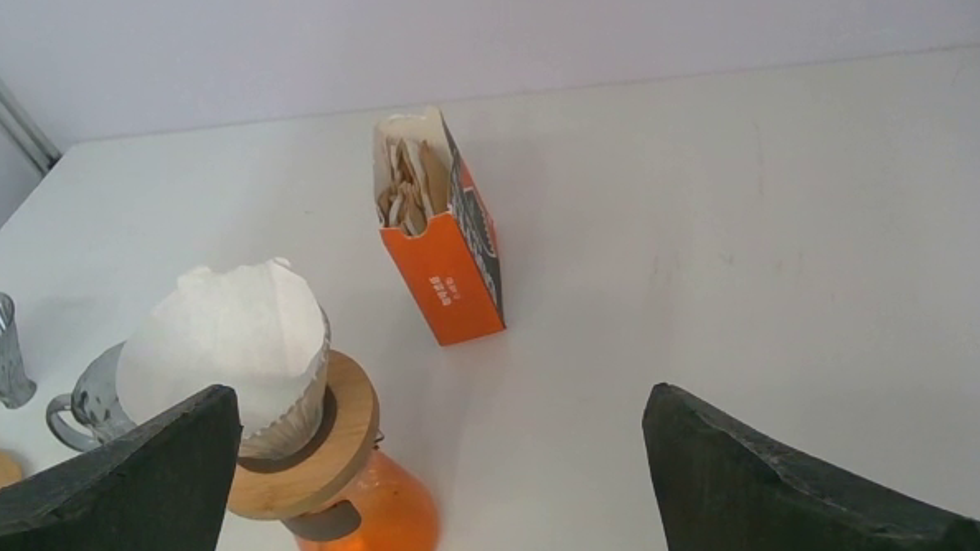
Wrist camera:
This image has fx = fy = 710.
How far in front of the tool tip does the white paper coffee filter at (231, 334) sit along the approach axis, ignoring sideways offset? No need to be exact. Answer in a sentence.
Projected onto the approach axis, the distance from the fingertips to the white paper coffee filter at (231, 334) comes to 0.13 m.
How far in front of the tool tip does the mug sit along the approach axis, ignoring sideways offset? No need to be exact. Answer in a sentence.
Projected onto the approach axis, the distance from the fingertips to the mug comes to 0.19 m.
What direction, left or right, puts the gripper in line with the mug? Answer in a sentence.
The lateral correction needed for the mug is to the left.
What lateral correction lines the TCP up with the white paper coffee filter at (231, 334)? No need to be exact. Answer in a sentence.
The left-right offset of the white paper coffee filter at (231, 334) with respect to the end effector is 0.10 m left.
